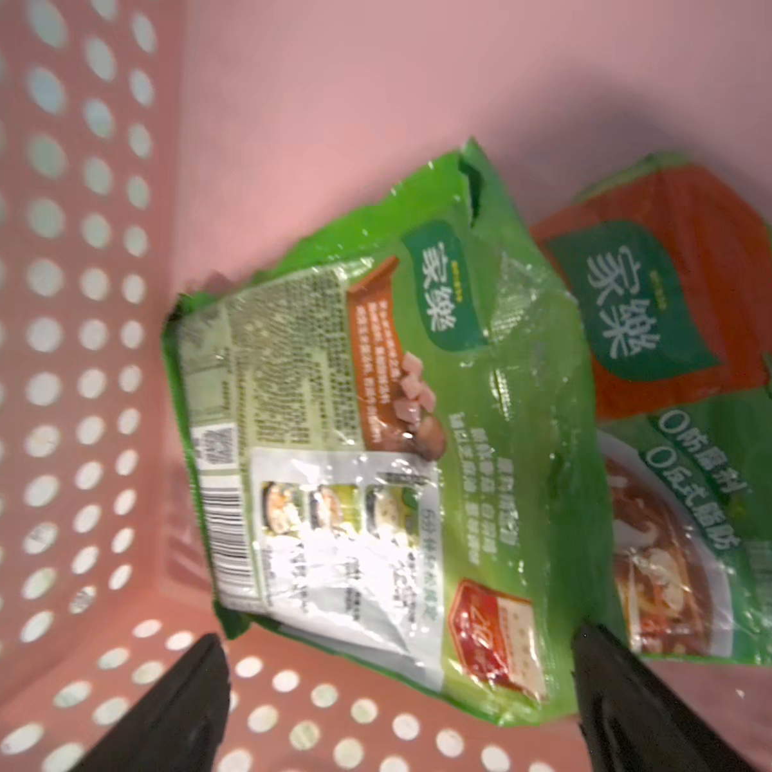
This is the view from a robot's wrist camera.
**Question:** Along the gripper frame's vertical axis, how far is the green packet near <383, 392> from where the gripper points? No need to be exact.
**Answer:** Move the gripper 4 cm up.

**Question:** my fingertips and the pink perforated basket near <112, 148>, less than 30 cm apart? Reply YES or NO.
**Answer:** YES

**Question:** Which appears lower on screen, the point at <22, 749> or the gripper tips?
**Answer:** In the photo, the point at <22, 749> appears lower than the gripper tips.

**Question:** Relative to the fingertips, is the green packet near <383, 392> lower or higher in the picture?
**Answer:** The green packet near <383, 392> is higher in the picture.

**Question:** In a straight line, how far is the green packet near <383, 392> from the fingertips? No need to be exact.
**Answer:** Distance is 5 cm.

